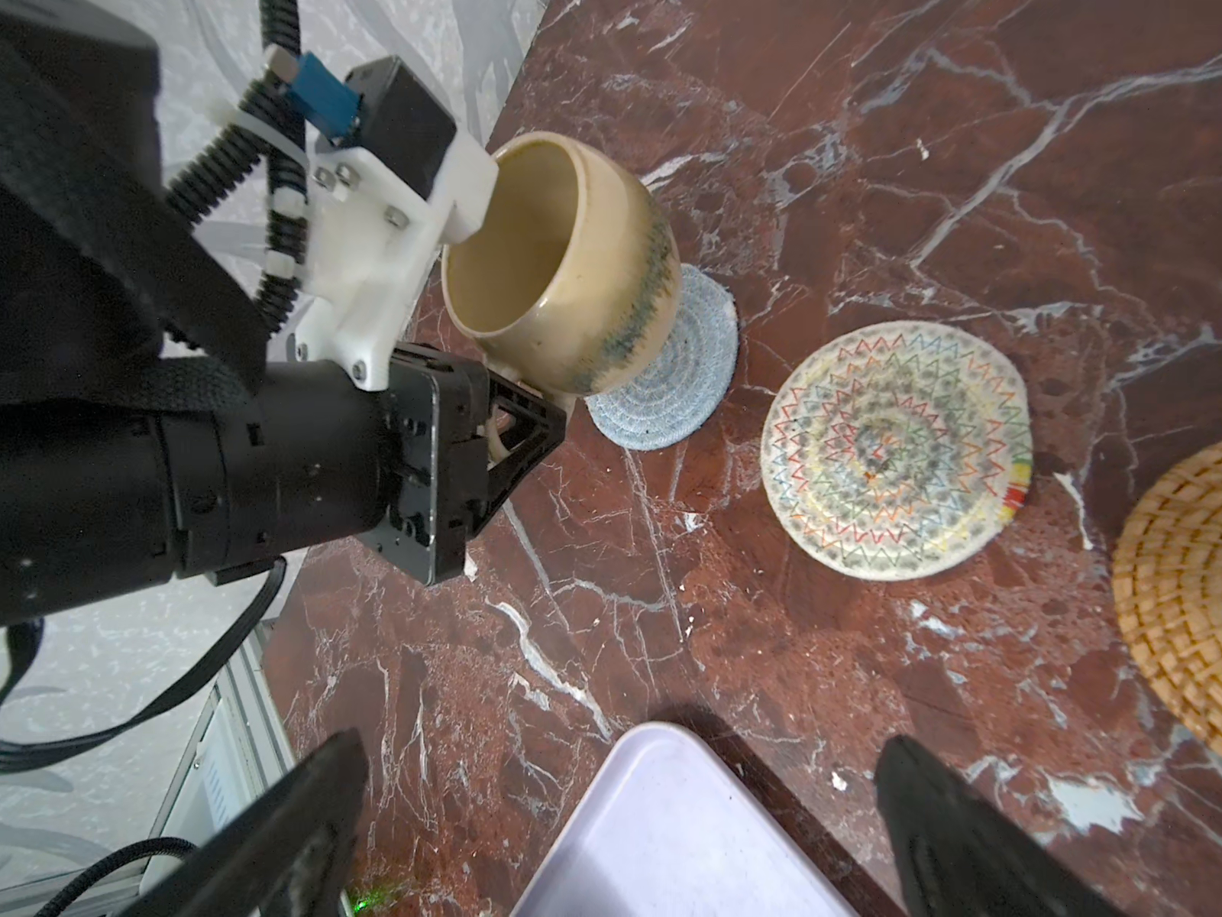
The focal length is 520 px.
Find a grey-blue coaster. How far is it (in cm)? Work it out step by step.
Pixel: (680, 380)
Edge pixels: (620, 444), (730, 293)
Size in the image = √((730 − 620)² + (444 − 293)²) = 187 px
Real size ≈ 10.1 cm
Distance from the camera = focal length × real size ÷ size in the image = 520 × 10.1 ÷ 187 = 28.1 cm
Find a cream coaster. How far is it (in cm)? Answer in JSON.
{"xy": [893, 449], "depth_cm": 22.0}
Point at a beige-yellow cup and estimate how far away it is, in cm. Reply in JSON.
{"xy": [573, 262], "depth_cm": 19.0}
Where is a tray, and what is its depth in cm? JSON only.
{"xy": [676, 841], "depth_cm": 24.0}
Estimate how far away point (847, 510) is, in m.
0.225
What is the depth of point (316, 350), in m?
0.175
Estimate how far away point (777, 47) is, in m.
0.315
